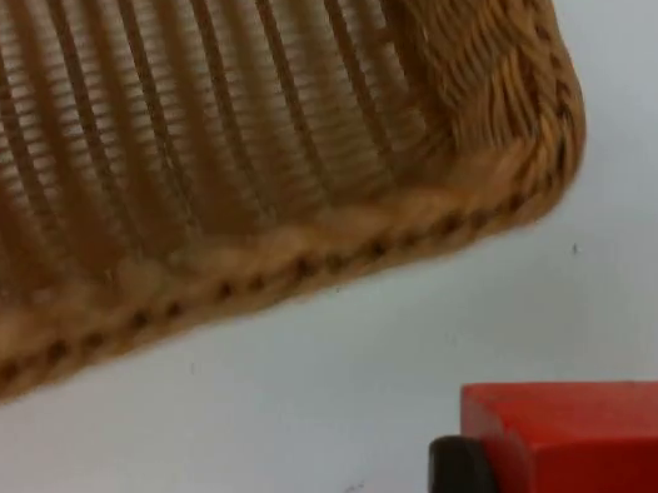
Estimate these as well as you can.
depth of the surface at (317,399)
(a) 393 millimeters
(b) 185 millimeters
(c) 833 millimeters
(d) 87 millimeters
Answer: a
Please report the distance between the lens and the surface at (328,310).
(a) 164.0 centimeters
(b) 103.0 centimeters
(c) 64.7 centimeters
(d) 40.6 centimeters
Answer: d
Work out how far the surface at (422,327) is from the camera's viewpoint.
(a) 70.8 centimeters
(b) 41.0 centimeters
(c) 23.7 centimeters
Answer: b
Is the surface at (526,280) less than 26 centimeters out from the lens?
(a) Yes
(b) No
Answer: b
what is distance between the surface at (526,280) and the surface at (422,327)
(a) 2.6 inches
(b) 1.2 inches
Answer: a
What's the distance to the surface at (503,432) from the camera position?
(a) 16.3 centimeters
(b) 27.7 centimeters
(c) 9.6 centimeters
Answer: c
